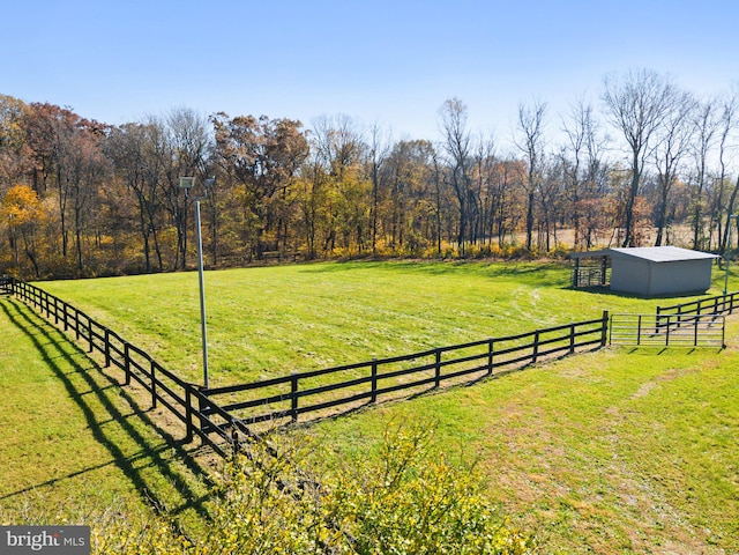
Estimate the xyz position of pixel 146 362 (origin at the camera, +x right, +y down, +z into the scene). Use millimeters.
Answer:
(-7529, 2860, 14992)

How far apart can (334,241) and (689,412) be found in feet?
170

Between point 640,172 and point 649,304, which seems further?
point 640,172

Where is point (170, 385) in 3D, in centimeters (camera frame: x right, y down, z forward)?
(-602, 326, 1345)

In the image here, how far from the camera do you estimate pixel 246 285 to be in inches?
1191

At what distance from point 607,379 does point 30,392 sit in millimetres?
17060

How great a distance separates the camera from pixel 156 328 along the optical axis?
60.6 ft

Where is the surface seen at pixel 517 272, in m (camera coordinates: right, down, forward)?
(13.43, -0.47, 40.28)

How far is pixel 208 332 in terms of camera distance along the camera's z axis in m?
18.2

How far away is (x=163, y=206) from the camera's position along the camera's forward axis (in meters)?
49.9

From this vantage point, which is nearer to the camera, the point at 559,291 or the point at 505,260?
the point at 559,291

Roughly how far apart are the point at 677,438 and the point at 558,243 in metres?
46.7

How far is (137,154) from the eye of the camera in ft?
154

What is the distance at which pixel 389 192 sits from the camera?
2386 inches

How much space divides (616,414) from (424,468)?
8821 millimetres

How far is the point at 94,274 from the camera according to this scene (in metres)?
43.5

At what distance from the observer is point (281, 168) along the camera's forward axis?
5284cm

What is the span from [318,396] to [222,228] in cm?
4546

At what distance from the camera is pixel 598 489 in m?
8.38

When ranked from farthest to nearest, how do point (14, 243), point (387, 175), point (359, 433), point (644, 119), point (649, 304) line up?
point (387, 175)
point (644, 119)
point (14, 243)
point (649, 304)
point (359, 433)

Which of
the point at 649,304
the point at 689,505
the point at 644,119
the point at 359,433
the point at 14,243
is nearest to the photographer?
the point at 689,505

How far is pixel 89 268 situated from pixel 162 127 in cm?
1662

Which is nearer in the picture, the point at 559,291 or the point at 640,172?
the point at 559,291
